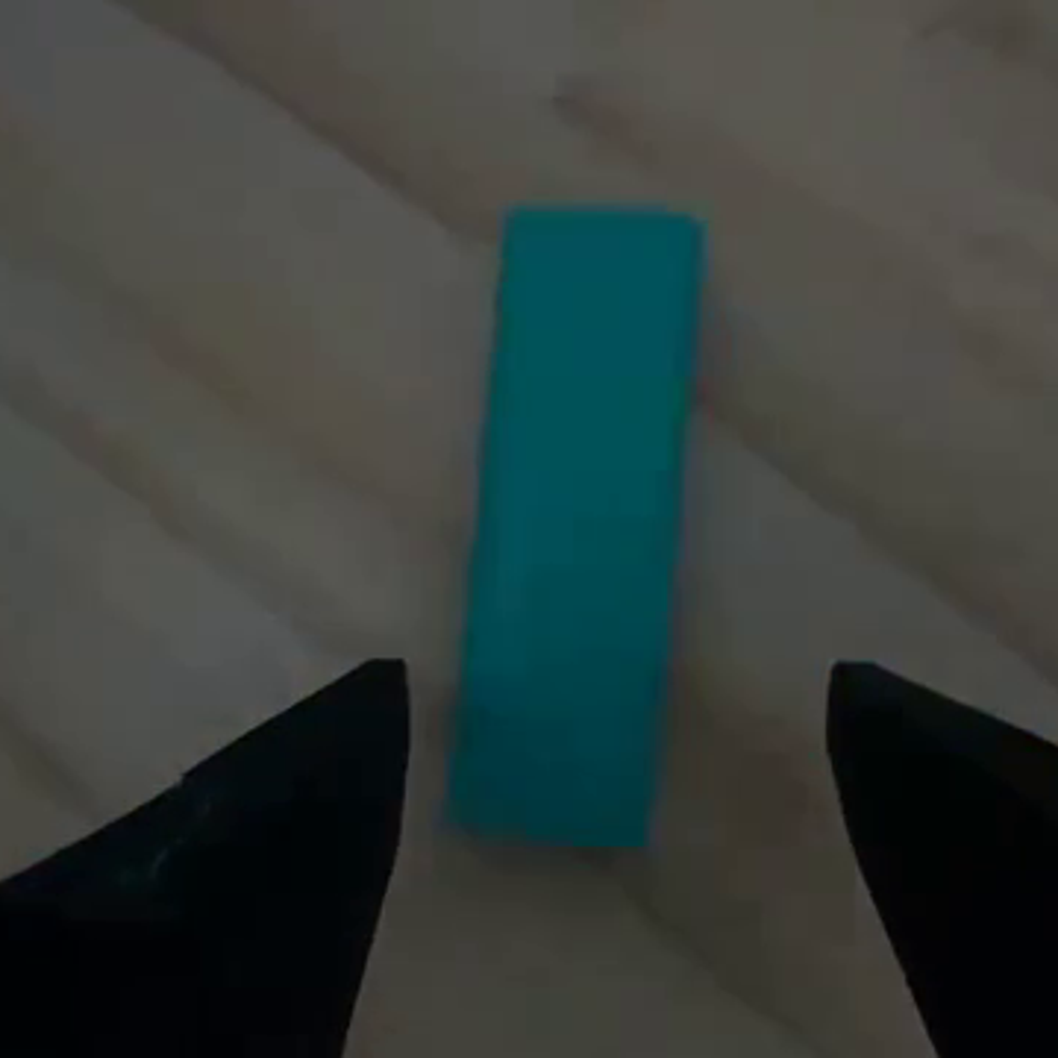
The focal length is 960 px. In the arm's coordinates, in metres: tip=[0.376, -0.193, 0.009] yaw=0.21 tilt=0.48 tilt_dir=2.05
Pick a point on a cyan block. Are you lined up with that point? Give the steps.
Cyan block: pixel (583, 524)
Where the gripper would land: (629, 692)
Offset right in the image ≈ -0.005 m
Offset up in the image ≈ 0.020 m
Image right, in the arm's axes = (cos(yaw), sin(yaw)) = (cos(0.21), sin(0.21)) = (0.978, 0.208)
Image up, in the arm's axes = (-sin(yaw), cos(yaw)) = (-0.208, 0.978)
Move = offset right · image right + offset up · image up = -0.005 · (0.978, 0.208) + 0.020 · (-0.208, 0.978) = (-0.009, 0.019) m
Target = tip + move = (0.376, -0.193) + (-0.009, 0.019) = (0.367, -0.174) m
Distance to move = √((-0.009)² + 0.019²) = 0.021 m
Lined up (within 0.02 m)? 0.021 ≥ 0.02, so no
